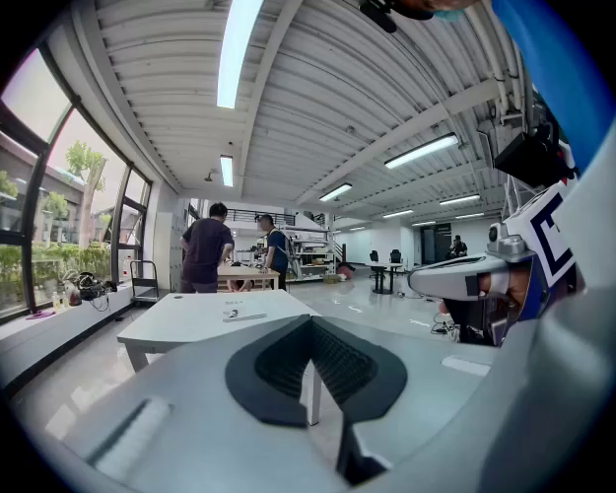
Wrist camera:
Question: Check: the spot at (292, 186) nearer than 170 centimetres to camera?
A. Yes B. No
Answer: B. No

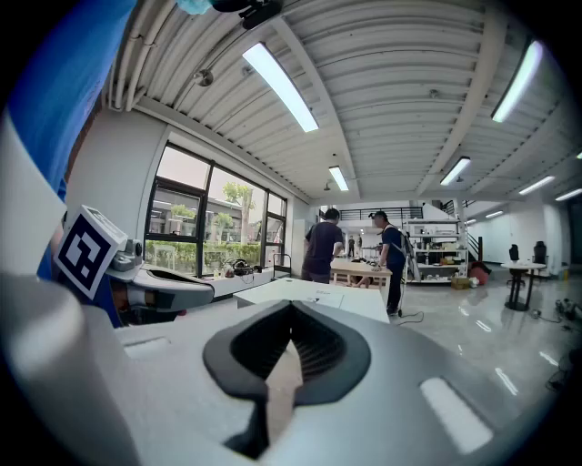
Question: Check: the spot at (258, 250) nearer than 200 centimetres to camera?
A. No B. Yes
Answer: A. No

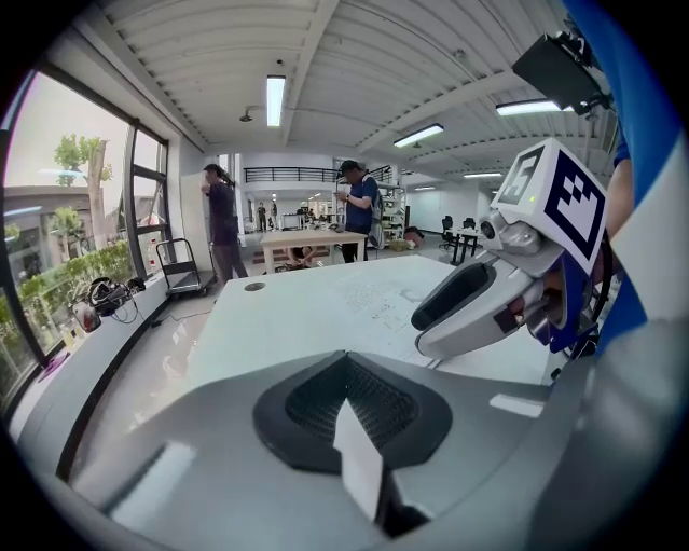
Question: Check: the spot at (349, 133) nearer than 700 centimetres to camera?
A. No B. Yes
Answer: B. Yes

